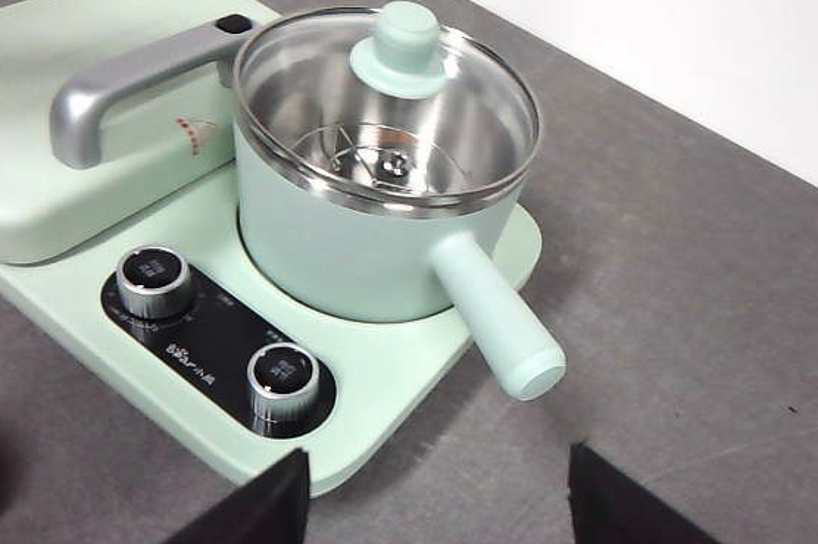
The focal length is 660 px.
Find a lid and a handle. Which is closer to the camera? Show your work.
Lid: pixel (343, 87), depth: about 37.3 cm
Handle: pixel (89, 94), depth: about 32.0 cm
Comparison: 32.0 < 37.3
Closer: handle
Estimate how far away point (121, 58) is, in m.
0.34
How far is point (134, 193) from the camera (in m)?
0.36
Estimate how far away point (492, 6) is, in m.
0.75
